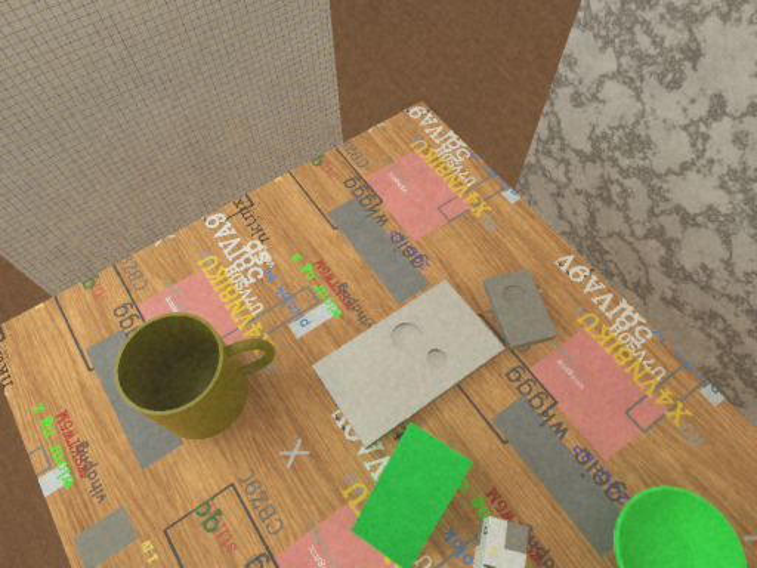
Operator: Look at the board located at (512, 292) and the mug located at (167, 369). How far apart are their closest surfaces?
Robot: 8.7 inches
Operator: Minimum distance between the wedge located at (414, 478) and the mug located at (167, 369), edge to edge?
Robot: 5.3 inches
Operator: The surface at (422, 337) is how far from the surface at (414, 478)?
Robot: 5.7 inches
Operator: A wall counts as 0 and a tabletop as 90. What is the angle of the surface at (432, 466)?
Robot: 52°
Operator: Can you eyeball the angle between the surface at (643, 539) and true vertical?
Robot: 90°
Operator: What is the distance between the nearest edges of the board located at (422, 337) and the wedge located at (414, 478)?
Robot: 0.5 inches
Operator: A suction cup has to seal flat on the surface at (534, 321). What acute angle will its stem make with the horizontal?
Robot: 90°
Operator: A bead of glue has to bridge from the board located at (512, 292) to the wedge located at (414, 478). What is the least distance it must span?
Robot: 5.0 inches
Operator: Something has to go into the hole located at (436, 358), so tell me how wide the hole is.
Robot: 0.8 inches
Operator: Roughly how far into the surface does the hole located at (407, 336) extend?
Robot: 0.2 inches
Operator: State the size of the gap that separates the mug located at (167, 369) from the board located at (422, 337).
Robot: 1.5 inches
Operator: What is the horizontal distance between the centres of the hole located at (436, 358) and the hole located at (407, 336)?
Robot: 1.4 inches
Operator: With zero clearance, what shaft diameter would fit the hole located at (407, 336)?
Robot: 1.2 inches
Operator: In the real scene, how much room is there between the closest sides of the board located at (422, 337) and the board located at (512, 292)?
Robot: 0.2 inches
